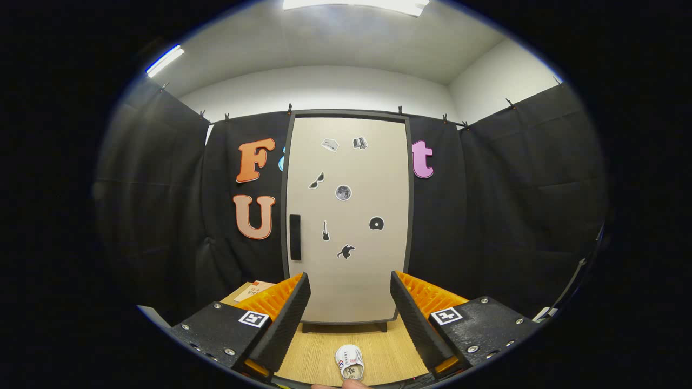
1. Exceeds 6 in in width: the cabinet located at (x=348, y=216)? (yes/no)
Yes
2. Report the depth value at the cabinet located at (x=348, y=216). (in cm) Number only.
47.1
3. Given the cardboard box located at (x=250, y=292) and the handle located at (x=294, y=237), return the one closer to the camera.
handle
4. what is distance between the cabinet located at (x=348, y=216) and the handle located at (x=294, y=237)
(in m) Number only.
0.159
